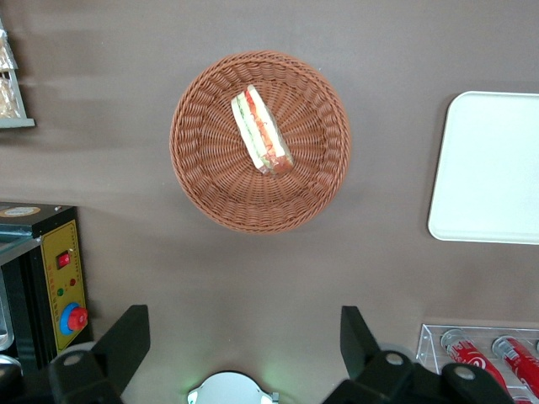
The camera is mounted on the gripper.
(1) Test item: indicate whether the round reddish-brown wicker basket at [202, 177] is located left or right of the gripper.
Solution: left
